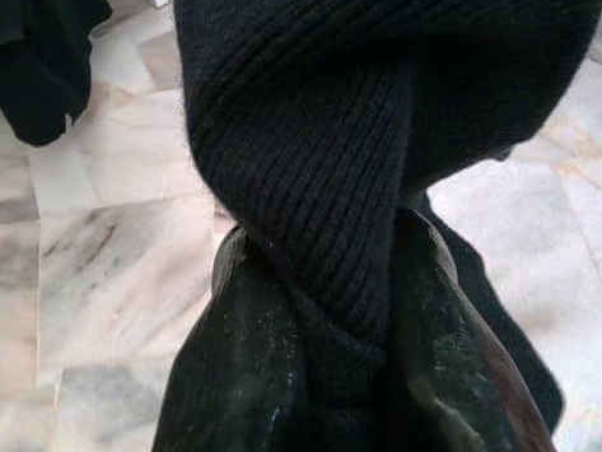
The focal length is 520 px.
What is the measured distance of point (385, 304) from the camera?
0.199ft

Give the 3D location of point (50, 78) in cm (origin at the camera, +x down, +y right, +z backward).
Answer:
(-24.4, -41.5, -82.6)

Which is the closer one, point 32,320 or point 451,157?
point 451,157

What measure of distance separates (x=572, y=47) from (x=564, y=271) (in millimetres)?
853

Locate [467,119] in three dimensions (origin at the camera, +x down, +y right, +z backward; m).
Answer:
(-0.015, 0.023, -0.071)

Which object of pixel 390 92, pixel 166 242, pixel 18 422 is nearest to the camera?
pixel 390 92

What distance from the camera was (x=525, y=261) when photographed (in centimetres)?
83.3

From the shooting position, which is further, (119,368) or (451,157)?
(119,368)

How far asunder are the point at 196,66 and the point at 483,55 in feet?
0.116

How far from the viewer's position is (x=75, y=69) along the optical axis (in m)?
0.905

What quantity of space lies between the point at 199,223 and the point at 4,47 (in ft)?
1.336

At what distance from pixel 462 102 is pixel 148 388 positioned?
0.794m

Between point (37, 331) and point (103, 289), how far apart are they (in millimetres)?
122

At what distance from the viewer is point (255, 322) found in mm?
58

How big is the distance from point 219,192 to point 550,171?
973mm

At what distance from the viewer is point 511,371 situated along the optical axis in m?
0.057

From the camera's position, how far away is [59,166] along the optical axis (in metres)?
1.010

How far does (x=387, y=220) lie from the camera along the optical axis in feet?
0.201

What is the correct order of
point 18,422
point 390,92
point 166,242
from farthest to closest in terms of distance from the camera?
1. point 166,242
2. point 18,422
3. point 390,92

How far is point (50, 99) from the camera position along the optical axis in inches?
33.53

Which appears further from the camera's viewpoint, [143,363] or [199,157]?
[143,363]

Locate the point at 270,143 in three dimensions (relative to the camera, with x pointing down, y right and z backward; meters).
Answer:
(-0.010, -0.004, -0.059)

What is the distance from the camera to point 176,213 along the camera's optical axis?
0.930 metres
